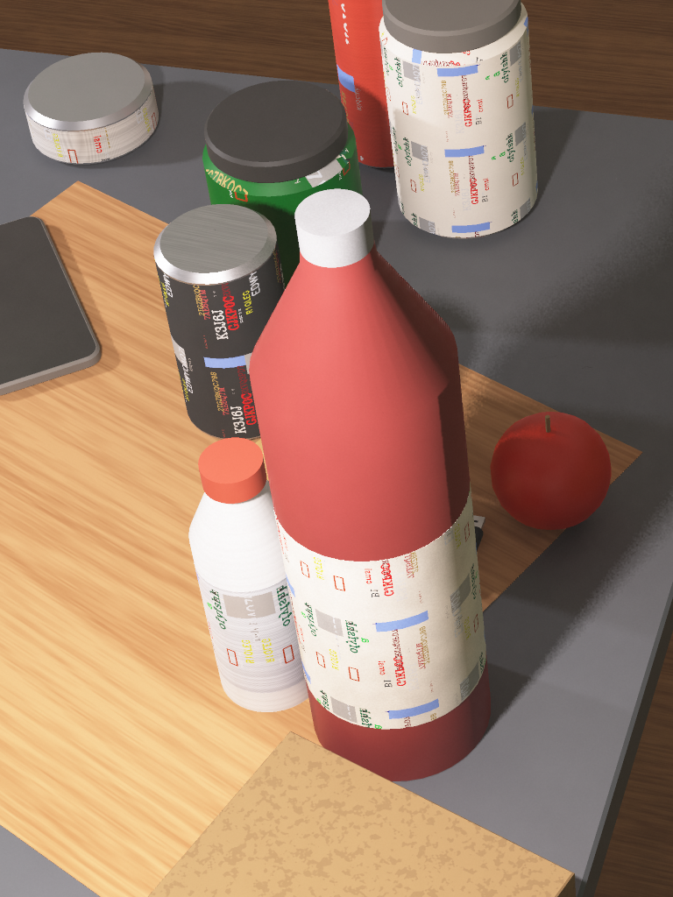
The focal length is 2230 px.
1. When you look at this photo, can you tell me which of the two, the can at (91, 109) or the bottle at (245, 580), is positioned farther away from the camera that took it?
the can
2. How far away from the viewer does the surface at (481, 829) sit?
39.8in
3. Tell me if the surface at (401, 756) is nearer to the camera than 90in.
yes
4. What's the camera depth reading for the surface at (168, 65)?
111.5in
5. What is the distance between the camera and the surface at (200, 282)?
45.8in
